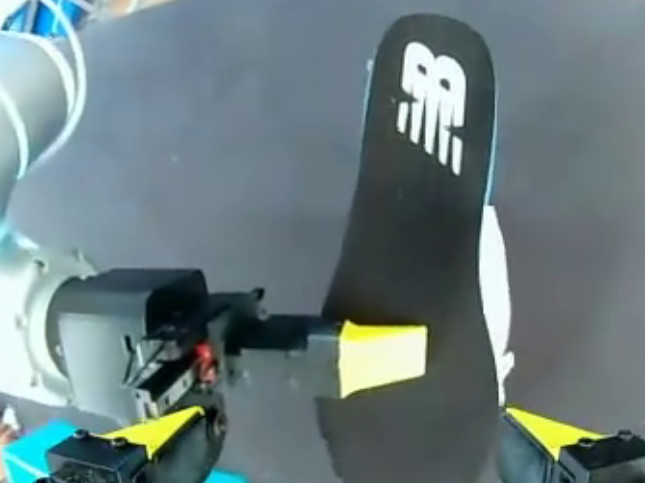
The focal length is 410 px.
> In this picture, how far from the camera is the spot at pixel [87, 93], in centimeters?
The spot at pixel [87, 93] sits about 51.5 cm away.
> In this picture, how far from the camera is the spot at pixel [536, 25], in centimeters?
The spot at pixel [536, 25] sits about 37.7 cm away.
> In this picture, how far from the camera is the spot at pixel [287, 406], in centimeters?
The spot at pixel [287, 406] sits about 44.3 cm away.
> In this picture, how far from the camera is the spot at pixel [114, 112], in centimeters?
The spot at pixel [114, 112] sits about 50.0 cm away.
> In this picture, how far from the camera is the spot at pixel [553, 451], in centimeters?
The spot at pixel [553, 451] sits about 6.6 cm away.
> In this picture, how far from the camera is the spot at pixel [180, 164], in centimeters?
The spot at pixel [180, 164] sits about 47.4 cm away.
